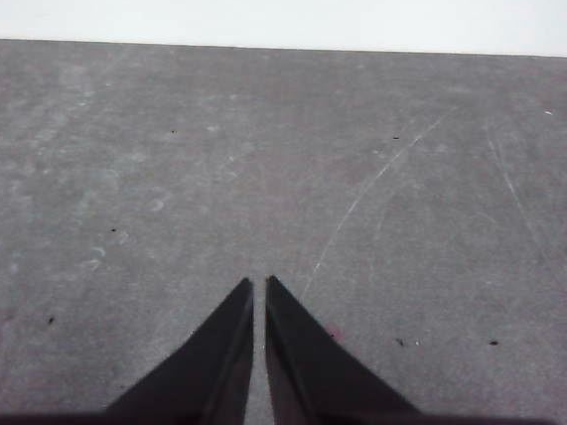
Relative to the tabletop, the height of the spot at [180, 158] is 0.0 cm.
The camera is 21.1 cm above the tabletop.
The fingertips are 11.8 cm off the tabletop.
